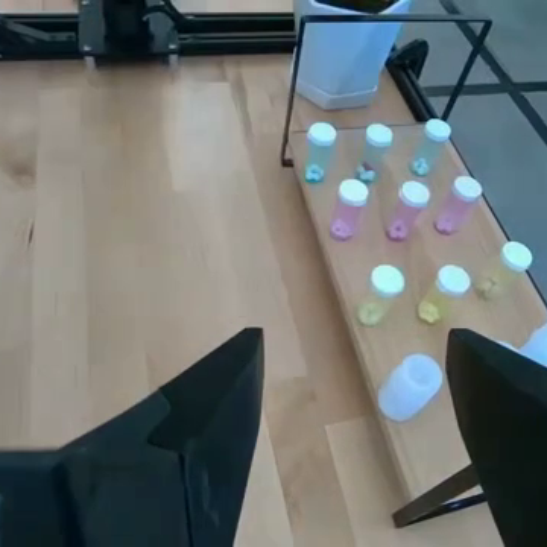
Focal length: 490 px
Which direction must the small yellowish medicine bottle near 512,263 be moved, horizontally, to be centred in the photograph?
Left.

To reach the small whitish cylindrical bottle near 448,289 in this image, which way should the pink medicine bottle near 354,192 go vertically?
Down.

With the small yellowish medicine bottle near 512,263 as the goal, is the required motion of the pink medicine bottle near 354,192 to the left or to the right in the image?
Right.

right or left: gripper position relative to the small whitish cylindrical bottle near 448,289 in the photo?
Left.

